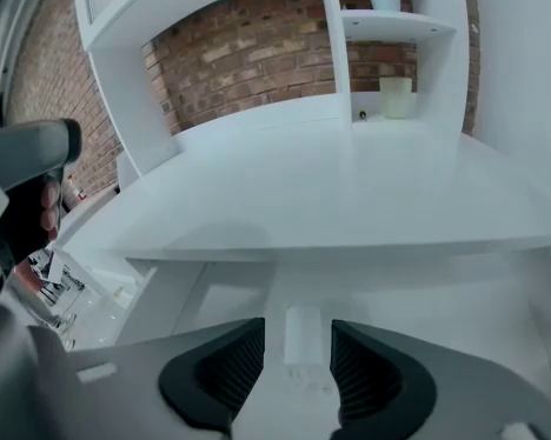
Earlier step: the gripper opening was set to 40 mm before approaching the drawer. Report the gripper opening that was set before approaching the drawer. The gripper opening was set to 40 mm.
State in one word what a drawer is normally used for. Storage
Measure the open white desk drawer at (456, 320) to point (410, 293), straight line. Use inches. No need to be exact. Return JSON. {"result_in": 3}
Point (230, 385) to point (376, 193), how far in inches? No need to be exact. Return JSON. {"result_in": 7}
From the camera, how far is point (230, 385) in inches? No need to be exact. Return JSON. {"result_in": 2}
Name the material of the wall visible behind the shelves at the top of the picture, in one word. Brick
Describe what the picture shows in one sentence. A gripper with black fingertips is positioned around a small white cylindrical object at an open white drawer beneath a white desktop, with a brick wall behind.
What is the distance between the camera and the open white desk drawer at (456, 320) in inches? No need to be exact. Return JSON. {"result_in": 5}
